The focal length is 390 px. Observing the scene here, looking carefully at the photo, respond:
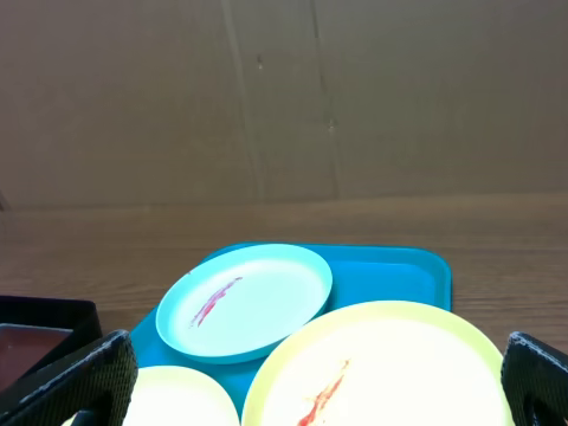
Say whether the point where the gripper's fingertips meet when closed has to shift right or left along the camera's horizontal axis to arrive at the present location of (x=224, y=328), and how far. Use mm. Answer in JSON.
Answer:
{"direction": "left", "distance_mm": 67}

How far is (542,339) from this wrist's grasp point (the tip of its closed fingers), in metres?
0.297

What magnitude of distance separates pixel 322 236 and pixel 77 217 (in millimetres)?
547

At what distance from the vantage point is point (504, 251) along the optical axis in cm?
41.5

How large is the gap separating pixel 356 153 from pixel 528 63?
26.6 cm

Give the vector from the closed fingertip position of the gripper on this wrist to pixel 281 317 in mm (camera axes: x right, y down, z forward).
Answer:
(-10, 71, 294)

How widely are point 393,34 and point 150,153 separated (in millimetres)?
485

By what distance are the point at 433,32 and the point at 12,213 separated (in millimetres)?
960

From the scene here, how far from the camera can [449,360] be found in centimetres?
28.4

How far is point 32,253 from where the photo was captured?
2.248 ft

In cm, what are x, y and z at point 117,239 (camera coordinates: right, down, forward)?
(-27.9, 4.5, 67.3)

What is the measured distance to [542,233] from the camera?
0.431 metres

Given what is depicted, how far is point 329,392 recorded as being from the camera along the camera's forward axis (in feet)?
0.959

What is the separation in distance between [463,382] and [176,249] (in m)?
0.444

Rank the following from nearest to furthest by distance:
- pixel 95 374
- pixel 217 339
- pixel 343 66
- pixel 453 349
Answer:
pixel 95 374, pixel 453 349, pixel 217 339, pixel 343 66

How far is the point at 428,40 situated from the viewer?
510 millimetres

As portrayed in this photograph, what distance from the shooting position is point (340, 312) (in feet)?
1.109

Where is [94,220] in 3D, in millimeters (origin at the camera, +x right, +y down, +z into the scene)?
(-369, 15, 783)

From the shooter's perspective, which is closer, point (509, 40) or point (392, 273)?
point (392, 273)

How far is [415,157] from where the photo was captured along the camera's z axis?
58.2 centimetres

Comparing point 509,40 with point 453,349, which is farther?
point 509,40

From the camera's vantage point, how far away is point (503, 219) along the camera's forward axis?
480mm

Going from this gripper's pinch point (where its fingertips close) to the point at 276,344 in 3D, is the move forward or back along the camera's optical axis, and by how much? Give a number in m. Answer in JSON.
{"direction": "forward", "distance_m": 0.247}

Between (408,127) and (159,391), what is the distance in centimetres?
46.9

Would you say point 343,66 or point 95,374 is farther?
point 343,66

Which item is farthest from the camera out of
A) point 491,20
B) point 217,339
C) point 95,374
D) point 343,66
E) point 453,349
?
point 343,66

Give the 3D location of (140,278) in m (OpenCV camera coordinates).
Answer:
(-0.192, 0.088, 0.534)
